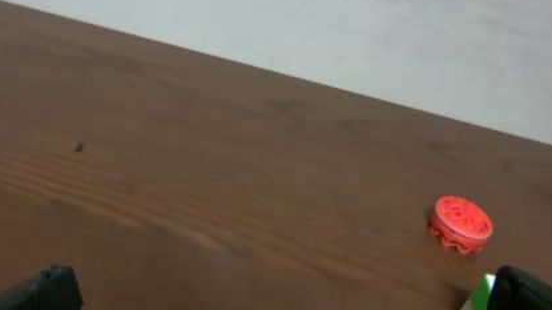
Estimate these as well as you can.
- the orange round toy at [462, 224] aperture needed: 4.7 cm
